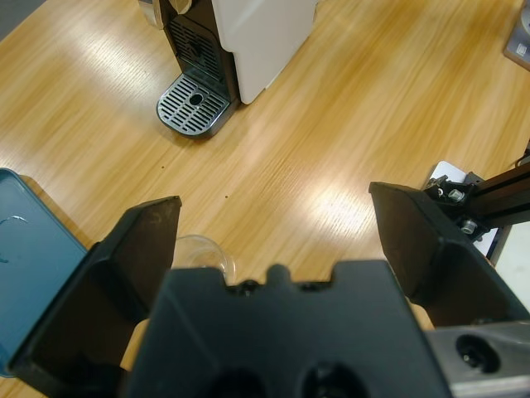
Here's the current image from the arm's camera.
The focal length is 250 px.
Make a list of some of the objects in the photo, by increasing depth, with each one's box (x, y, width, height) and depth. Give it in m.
1. coffee machine: [139, 0, 178, 138], 0.258 m
2. blue tray: [0, 168, 86, 208], 0.306 m
3. clear glass cup: [171, 235, 64, 49], 0.312 m

